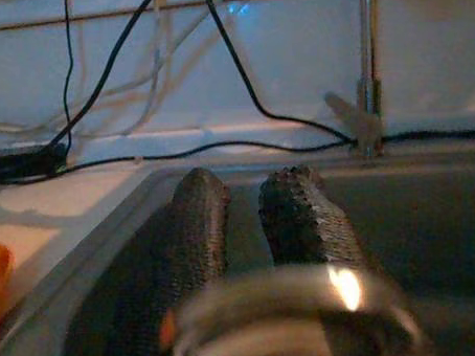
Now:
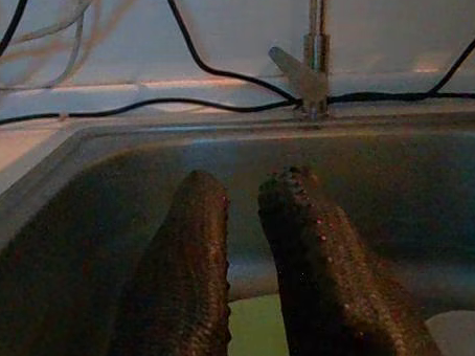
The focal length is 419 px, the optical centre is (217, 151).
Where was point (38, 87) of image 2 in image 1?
[116, 134]
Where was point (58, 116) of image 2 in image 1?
[133, 159]
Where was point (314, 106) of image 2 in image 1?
[368, 145]
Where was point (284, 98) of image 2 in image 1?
[339, 139]
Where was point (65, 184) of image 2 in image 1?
[147, 218]
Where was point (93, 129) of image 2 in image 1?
[166, 170]
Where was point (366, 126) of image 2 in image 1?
[422, 163]
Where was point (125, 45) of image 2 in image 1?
[193, 95]
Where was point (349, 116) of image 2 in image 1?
[405, 154]
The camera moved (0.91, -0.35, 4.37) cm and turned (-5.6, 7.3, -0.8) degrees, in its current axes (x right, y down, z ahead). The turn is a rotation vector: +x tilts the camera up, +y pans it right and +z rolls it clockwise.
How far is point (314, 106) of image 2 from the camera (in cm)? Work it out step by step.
In image 1: (368, 145)
Lens distortion: small
Corrected for the turn = (368, 145) rotated by (5.6, -7.3, 0.8) degrees = (311, 106)
Shift in x = 311 − 314 = -3 px, too small to triangulate
Depth ≈ 44.9 cm
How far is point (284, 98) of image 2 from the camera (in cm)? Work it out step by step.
In image 1: (339, 139)
Lens distortion: small
Corrected for the turn = (339, 139) rotated by (5.6, -7.3, 0.8) degrees = (284, 100)
Shift in y = 100 − 98 = 2 px, too small to triangulate
Depth ≈ 49.3 cm
